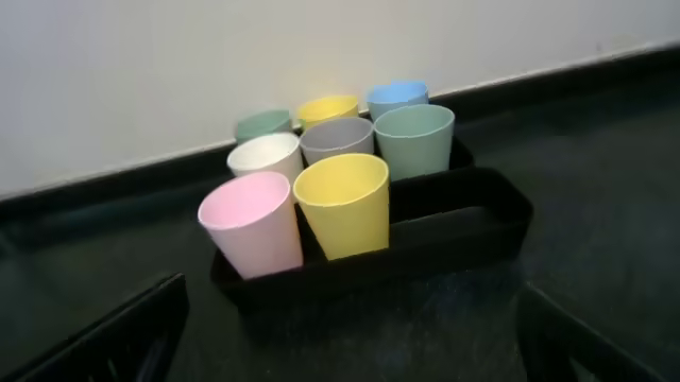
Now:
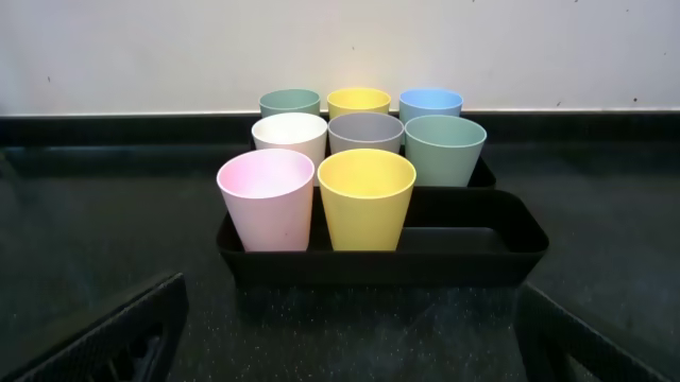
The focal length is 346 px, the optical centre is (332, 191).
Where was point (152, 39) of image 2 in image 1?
[119, 95]
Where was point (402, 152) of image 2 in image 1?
[376, 150]
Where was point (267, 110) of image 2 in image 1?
[240, 139]
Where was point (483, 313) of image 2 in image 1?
[484, 291]
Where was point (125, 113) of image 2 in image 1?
[110, 169]
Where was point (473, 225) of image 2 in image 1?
[461, 206]
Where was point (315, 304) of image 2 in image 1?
[318, 317]
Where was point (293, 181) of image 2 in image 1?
[271, 203]
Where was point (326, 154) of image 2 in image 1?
[304, 168]
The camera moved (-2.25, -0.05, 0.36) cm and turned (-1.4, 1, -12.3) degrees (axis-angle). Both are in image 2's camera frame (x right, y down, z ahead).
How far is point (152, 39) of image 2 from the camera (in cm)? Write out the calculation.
Same point in image 1: (119, 95)
Lens distortion: small
Corrected for the turn = (119, 95) rotated by (1.4, -1, 12.3) degrees = (136, 40)
Shift in x = 136 - 152 = -16 px
Pixels from centre = 136 - 332 = -196 px
Depth = (focal length × move right - pixels from centre × move ahead) / shift = (346 × (-2.25) - (-196) × 0.36) / (-16) = (-778.5 - (-70.56)) / (-16) = -707.94 / (-16) = 44.2 cm
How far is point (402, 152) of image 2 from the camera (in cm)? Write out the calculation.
Same point in image 1: (376, 150)
Lens distortion: small
Corrected for the turn = (376, 150) rotated by (1.4, -1, 12.3) degrees = (379, 151)
Shift in x = 379 - 402 = -23 px
Pixels from centre = 379 - 332 = 47 px
Depth = (focal length × move right - pixels from centre × move ahead) / shift = (346 × (-2.25) - 47 × 0.36) / (-23) = (-778.5 - 16.92) / (-23) = -795.42 / (-23) = 34.6 cm
